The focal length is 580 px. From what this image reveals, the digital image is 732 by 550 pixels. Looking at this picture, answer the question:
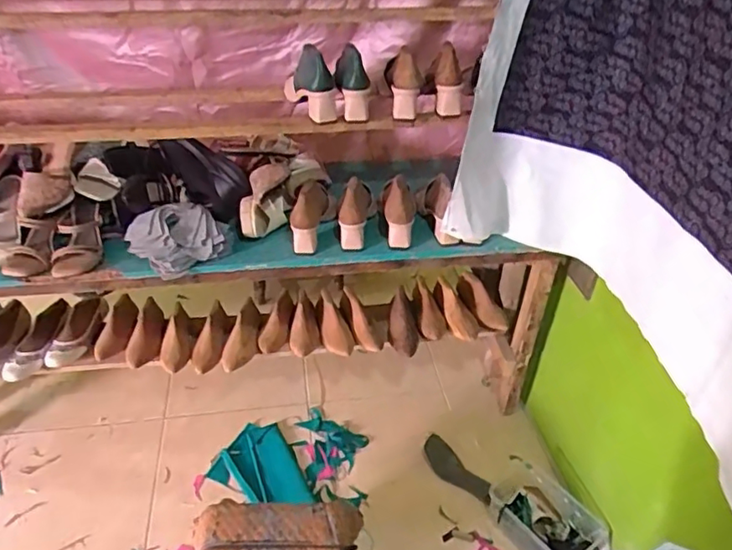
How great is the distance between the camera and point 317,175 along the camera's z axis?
1306mm

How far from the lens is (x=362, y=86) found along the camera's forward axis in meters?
1.187

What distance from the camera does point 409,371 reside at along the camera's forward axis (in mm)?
1788

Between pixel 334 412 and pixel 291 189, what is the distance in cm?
72.1

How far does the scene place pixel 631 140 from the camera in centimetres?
111.2

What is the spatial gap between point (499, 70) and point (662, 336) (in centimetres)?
58.9

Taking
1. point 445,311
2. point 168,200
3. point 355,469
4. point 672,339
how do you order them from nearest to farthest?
point 672,339 → point 168,200 → point 355,469 → point 445,311

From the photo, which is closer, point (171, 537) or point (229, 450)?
point (171, 537)

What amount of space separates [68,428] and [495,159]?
136.5 centimetres

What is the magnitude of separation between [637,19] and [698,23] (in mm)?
175

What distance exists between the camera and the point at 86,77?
1.448 meters

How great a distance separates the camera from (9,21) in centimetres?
100.7

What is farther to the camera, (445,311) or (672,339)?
(445,311)

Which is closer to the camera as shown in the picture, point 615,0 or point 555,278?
point 615,0

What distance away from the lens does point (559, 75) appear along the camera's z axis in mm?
1156

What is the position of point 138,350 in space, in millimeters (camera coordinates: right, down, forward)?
(-618, 206, 1577)

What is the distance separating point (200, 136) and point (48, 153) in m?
0.334

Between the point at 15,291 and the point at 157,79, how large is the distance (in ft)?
1.953

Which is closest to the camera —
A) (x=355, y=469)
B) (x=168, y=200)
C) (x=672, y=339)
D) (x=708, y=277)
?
(x=708, y=277)

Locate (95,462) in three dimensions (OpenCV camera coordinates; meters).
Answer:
(-0.720, 0.498, 1.543)

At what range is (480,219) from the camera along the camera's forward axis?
1.320m

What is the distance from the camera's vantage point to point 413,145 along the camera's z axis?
156.6cm

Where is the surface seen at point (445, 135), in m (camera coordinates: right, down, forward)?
(0.213, -0.376, 1.565)
